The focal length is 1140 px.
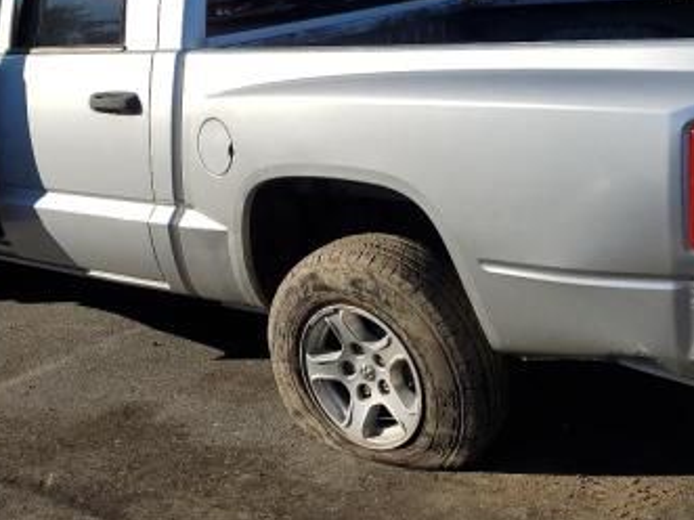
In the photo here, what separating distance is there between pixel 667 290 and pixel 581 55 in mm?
658

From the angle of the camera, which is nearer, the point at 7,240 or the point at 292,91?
the point at 292,91

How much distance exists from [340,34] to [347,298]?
139 cm

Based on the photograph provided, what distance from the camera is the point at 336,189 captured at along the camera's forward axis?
3.69 m

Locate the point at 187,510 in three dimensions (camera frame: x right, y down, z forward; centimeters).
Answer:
(-51, 80, 369)

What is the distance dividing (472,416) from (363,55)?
45.5 inches

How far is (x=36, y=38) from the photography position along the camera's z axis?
4.69 metres

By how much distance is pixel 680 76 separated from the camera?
2.85 metres

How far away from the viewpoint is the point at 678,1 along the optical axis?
15.7 ft

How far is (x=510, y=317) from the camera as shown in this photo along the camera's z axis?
3.27m

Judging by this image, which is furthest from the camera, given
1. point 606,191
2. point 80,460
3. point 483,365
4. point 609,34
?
point 609,34

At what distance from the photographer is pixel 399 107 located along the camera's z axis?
10.8ft

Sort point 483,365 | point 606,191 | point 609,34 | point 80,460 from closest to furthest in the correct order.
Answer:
point 606,191 < point 483,365 < point 80,460 < point 609,34

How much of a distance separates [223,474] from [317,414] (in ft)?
1.25

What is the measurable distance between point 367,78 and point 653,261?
40.8 inches

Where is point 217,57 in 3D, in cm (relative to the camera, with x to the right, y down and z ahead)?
(-44, -69, 387)

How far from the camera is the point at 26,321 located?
5698 millimetres

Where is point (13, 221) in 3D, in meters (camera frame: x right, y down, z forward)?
(-1.42, -0.17, 4.86)

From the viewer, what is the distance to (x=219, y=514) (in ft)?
12.0

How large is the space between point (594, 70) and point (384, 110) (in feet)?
2.12

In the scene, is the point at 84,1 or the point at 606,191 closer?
the point at 606,191

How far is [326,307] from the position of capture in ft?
12.1

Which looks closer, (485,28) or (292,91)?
(292,91)
